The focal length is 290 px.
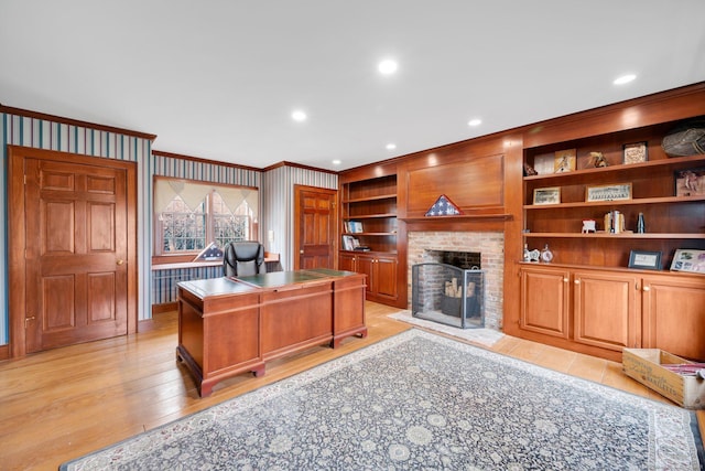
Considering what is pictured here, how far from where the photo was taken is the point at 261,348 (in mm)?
2664

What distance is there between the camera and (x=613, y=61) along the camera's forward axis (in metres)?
2.20

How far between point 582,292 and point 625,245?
69 centimetres

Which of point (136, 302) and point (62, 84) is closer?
point (62, 84)

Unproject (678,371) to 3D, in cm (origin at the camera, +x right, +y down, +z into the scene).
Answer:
(264, 110, 238)

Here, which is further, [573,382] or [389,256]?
[389,256]

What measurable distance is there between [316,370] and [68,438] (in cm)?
172

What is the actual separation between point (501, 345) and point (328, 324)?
6.50 feet

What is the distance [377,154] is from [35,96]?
396 cm

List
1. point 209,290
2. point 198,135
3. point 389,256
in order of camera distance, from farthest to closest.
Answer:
point 389,256 → point 198,135 → point 209,290

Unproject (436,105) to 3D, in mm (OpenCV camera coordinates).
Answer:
(840, -1295, 2936)

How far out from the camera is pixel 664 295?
2.70 metres

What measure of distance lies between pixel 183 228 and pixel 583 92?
5.66 metres

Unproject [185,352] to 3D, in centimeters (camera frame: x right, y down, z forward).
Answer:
(-159, 111, 280)

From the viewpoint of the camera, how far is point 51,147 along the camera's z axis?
128 inches

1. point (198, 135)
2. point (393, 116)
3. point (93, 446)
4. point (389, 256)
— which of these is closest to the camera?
point (93, 446)

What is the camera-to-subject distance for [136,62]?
7.27 feet

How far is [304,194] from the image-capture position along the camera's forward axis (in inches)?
216

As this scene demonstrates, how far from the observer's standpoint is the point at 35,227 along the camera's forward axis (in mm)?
3170

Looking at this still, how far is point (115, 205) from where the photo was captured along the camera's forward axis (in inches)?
143

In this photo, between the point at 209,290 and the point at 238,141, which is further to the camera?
the point at 238,141

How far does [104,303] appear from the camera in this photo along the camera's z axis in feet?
11.7

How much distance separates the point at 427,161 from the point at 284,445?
398cm
